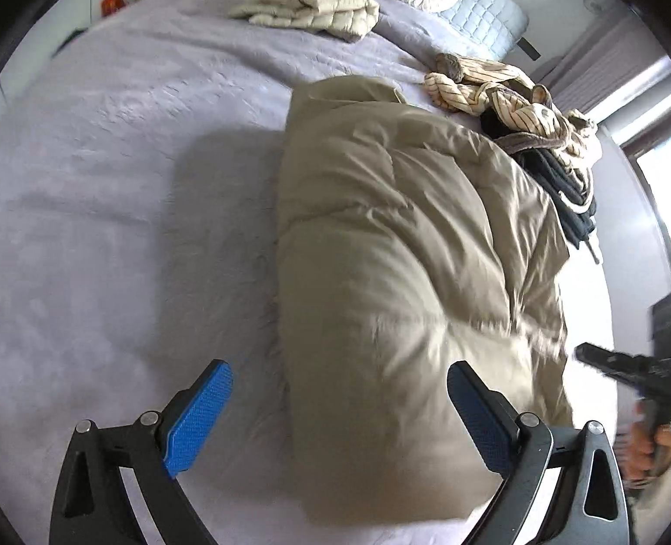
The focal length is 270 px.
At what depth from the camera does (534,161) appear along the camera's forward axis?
1.228ft

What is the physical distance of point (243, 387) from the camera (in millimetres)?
207

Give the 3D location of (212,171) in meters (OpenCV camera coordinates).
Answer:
(-0.137, -0.114, 0.265)

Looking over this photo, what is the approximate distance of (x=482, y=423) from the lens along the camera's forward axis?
0.071 metres

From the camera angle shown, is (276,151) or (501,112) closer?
(276,151)

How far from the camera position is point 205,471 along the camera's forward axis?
16.6cm

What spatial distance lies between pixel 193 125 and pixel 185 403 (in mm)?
340

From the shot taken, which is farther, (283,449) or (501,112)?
(501,112)

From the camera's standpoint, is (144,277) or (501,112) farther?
(501,112)

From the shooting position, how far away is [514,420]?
2.40 inches

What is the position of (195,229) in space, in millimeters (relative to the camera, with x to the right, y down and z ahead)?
(-137, -43, 237)

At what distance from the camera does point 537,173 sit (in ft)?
1.247

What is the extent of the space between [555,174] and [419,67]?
398 millimetres

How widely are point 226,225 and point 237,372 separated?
0.141 m

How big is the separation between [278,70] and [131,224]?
0.361 meters

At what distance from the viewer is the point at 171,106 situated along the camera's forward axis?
0.913ft

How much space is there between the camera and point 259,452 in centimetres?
19.0
